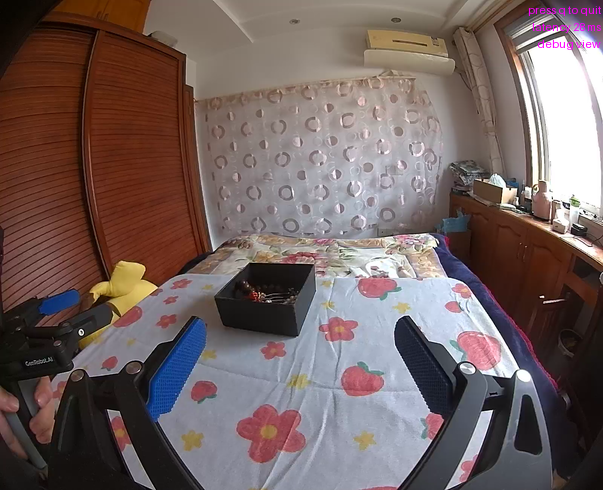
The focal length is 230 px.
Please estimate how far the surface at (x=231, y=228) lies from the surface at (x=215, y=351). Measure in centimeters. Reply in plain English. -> Between the surface at (x=231, y=228) and the surface at (x=215, y=351), the distance is 222cm.
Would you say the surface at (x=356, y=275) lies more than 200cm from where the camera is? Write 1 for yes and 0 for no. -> 0
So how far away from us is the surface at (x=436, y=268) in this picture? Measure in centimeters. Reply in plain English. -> The distance from the camera to the surface at (x=436, y=268) comes out to 99cm.
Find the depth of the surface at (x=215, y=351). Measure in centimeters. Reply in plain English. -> From the viewpoint of this photo, the surface at (x=215, y=351) is 30cm away.
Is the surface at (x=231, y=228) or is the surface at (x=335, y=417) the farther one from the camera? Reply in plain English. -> Between the surface at (x=231, y=228) and the surface at (x=335, y=417), the one lying at greater depth is the surface at (x=231, y=228).
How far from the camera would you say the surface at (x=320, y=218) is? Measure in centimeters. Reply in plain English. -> Along the camera's viewing axis, the surface at (x=320, y=218) is 221cm out.
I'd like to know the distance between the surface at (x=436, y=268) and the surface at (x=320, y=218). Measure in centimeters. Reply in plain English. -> The distance separating the surface at (x=436, y=268) and the surface at (x=320, y=218) is roughly 136cm.
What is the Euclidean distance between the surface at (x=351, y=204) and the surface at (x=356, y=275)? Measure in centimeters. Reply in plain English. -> The surface at (x=351, y=204) and the surface at (x=356, y=275) sit about 123cm from each other.
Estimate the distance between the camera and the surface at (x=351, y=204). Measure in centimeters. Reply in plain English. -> Looking through the camera, the surface at (x=351, y=204) is about 211cm away.
